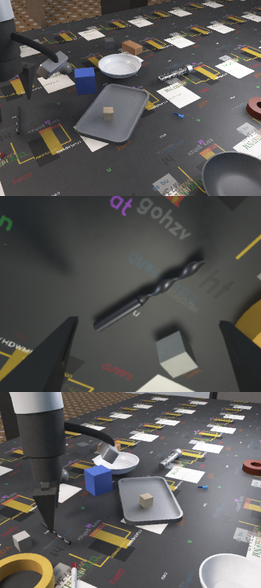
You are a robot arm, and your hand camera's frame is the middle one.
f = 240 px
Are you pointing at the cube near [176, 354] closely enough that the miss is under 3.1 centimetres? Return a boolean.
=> false
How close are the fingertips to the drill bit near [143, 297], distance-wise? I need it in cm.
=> 2.6
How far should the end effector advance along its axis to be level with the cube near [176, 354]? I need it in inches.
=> 0.5
